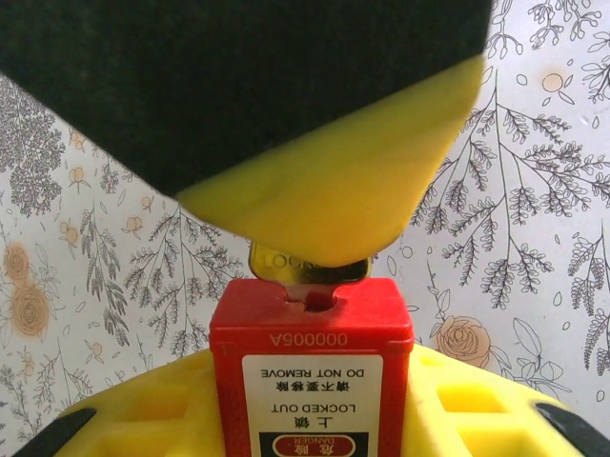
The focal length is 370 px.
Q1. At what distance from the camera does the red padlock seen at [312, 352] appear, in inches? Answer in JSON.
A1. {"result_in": 2.7}

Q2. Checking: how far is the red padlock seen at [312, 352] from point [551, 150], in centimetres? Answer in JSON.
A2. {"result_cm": 17.6}

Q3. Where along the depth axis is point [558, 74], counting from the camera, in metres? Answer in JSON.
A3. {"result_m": 0.181}

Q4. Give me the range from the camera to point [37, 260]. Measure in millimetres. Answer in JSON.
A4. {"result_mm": 300}

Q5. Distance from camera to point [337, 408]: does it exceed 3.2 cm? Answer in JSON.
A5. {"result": true}

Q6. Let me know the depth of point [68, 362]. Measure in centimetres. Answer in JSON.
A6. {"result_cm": 28.7}

